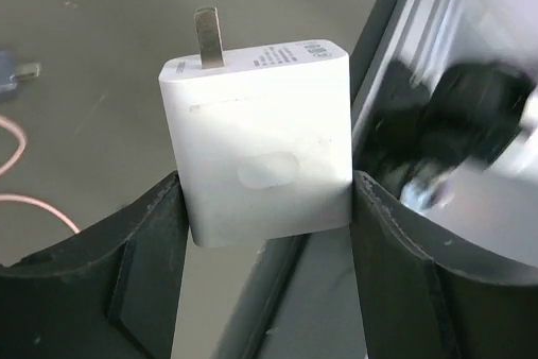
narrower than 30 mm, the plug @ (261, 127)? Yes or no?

No.

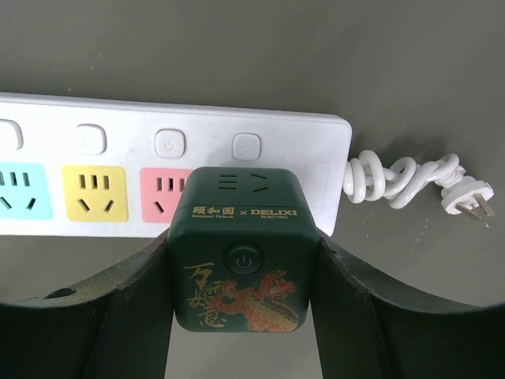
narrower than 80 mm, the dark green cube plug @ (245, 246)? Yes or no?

Yes.

